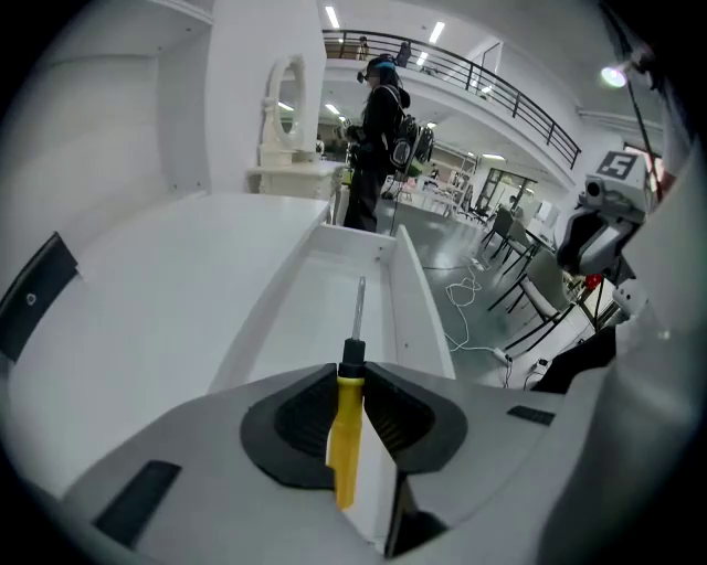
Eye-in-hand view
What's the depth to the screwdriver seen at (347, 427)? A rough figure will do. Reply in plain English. The screwdriver seen at (347, 427) has a depth from the camera of 97 mm.
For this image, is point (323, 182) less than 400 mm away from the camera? nope
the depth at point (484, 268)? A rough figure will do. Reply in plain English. Point (484, 268) sits 1975 mm from the camera.
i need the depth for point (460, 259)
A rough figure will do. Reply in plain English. From where the picture was taken, point (460, 259) is about 2029 mm away.
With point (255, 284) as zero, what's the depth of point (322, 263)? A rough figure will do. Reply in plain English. The depth gap between point (255, 284) and the farther point (322, 263) is 259 mm.
